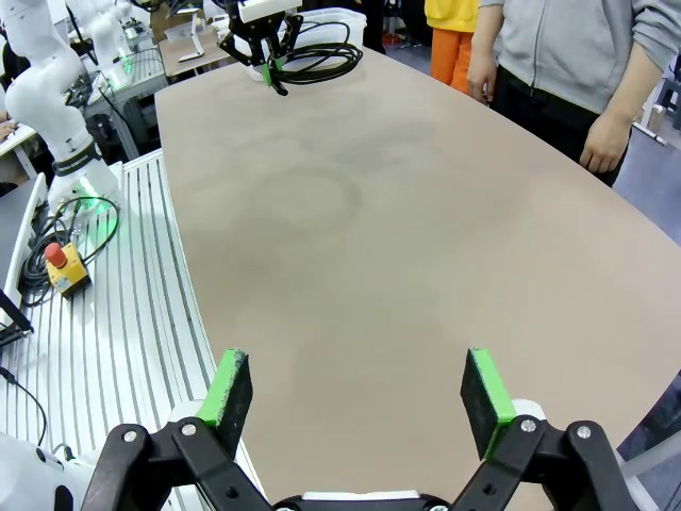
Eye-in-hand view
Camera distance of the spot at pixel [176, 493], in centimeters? 39.3
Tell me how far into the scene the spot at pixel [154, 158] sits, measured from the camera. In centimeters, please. 96.1
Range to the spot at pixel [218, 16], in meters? 2.327
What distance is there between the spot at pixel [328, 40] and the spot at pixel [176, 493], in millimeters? 945
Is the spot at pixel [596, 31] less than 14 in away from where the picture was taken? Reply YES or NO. NO
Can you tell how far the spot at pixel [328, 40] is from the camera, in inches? 32.3
